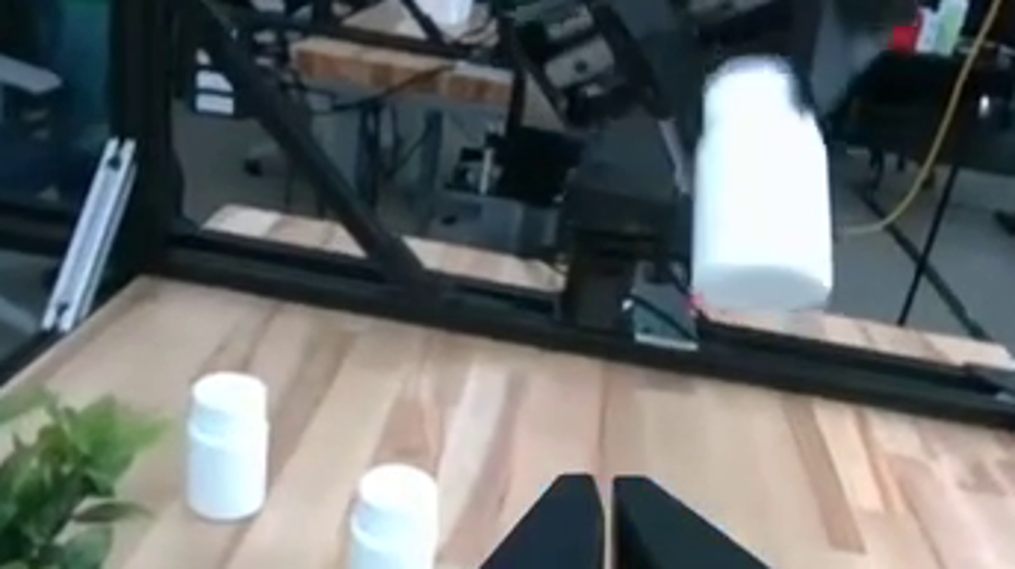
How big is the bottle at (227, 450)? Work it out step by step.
Real size ≈ 7.8 cm
Endpoints: (227, 375), (227, 520)
Size in the image = 520 − 375 = 145 px
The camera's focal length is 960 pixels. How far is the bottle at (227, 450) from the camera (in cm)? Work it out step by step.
Depth = focal length × real size ÷ size in the image = 960 × 7.8 ÷ 145 = 51.6 cm
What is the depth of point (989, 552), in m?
0.602
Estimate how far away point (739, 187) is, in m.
0.277
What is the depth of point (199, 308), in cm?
72.5
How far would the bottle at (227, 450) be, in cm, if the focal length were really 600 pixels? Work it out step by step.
Depth = focal length × real size ÷ size in the image = 600 × 7.8 ÷ 145 = 32.3 cm
